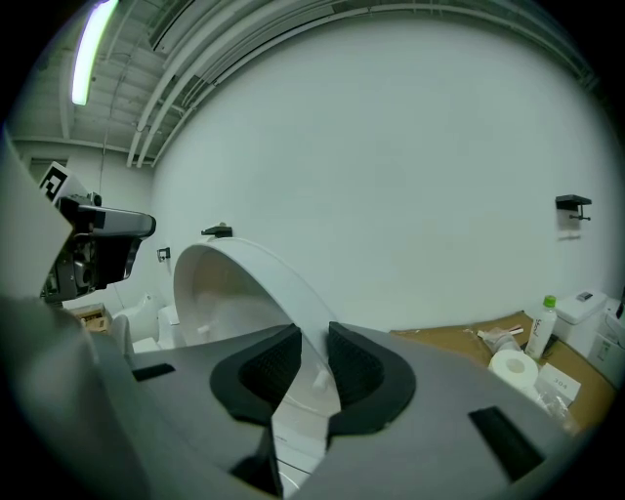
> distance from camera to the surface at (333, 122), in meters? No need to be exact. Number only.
0.46
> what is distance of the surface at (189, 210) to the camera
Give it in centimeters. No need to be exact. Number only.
90
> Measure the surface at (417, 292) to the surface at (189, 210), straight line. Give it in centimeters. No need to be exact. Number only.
143
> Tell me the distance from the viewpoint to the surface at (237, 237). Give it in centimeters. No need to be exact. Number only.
70
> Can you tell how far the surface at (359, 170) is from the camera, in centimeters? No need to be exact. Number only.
45
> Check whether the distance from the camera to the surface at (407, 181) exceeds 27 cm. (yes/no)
Yes
